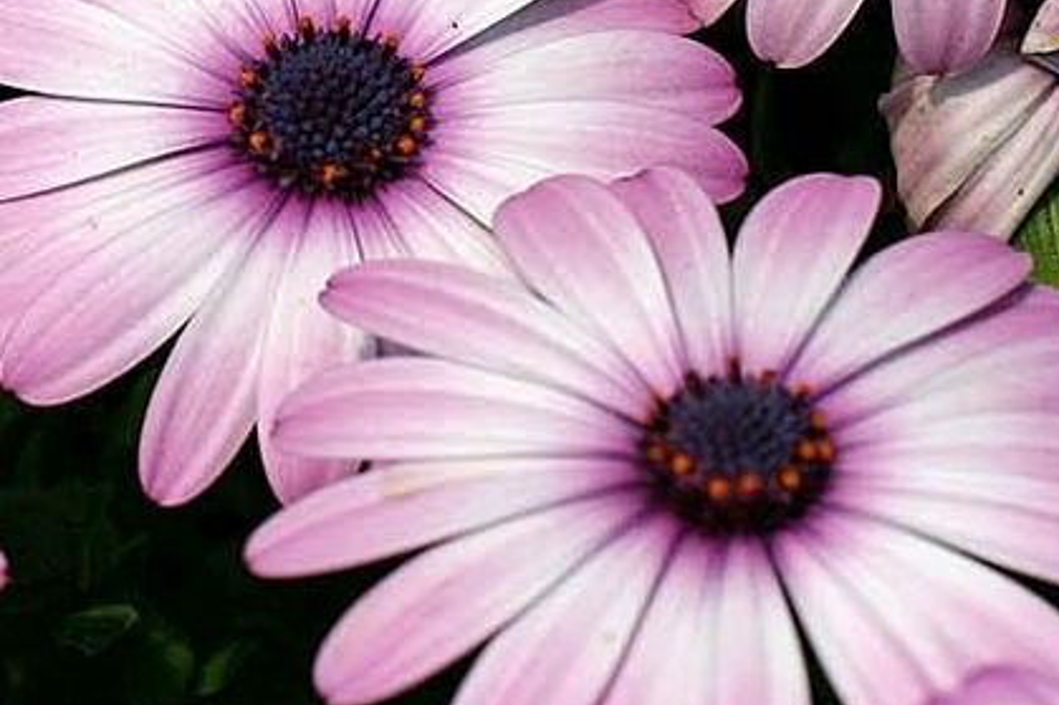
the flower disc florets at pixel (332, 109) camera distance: 37.3 cm
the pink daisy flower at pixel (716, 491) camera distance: 33.7 cm
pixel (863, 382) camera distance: 34.9 cm
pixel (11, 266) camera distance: 36.6 cm
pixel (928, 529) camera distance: 33.8 cm
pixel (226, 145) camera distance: 37.6 cm
